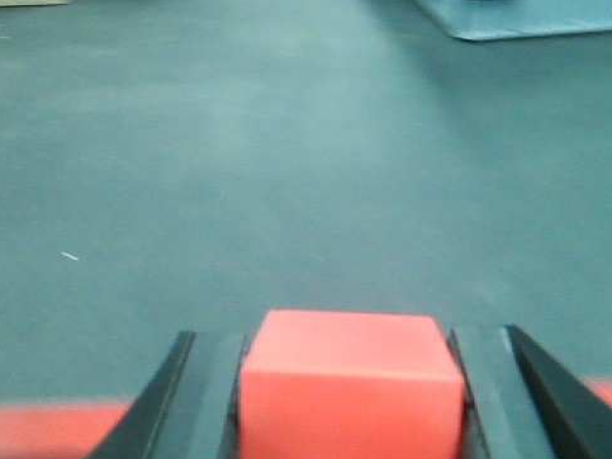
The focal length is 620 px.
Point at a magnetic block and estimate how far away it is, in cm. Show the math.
Location: (350, 397)
Edge pixels: (240, 417), (460, 417)
Size in pixels = 460 - 240 = 220 px
Physical size ≈ 3.1 cm
Depth = focal length · physical size / size in pixels = 620 · 3.1 / 220 = 8.7 cm
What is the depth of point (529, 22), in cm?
84.9
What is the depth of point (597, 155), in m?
0.62
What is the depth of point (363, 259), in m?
0.48
